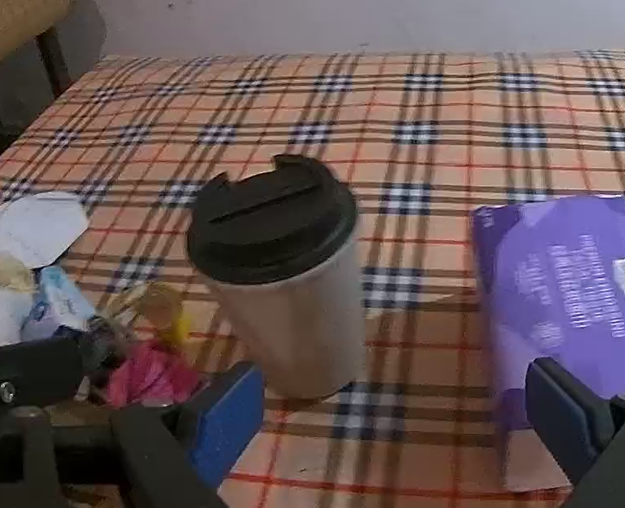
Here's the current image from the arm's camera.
Query: I need to know: is the point at (476, 38) nearer the camera than the point at (15, 261) is?
Result: no
Query: Identify whichever of the point at (517, 355) and the point at (188, 107) lies farther from the camera.
Result: the point at (188, 107)
Query: Which one's nearer, the point at (524, 27) or the point at (618, 336)?
Result: the point at (618, 336)
